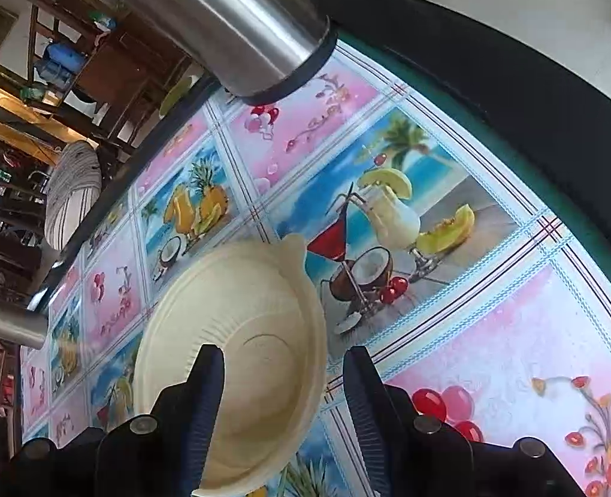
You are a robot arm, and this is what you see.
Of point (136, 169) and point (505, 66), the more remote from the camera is point (136, 169).
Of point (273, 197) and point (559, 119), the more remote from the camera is point (273, 197).
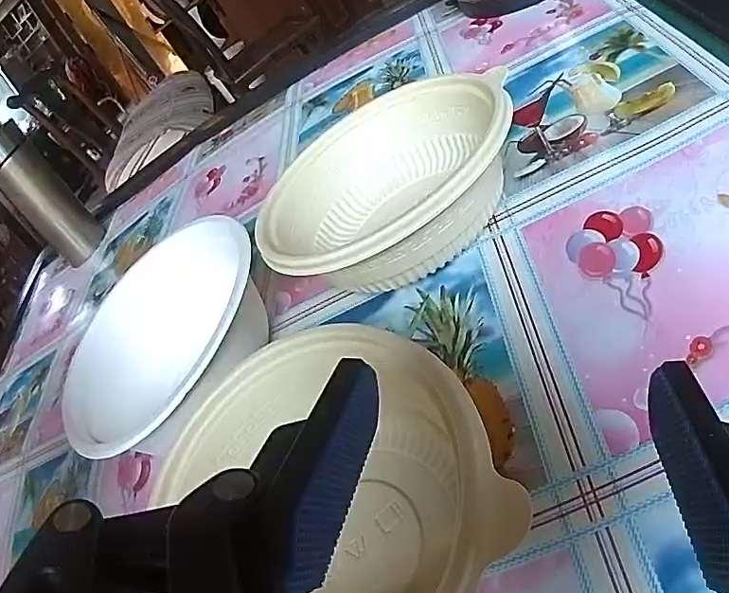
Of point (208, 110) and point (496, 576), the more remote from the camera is point (208, 110).
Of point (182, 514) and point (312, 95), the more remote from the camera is point (312, 95).
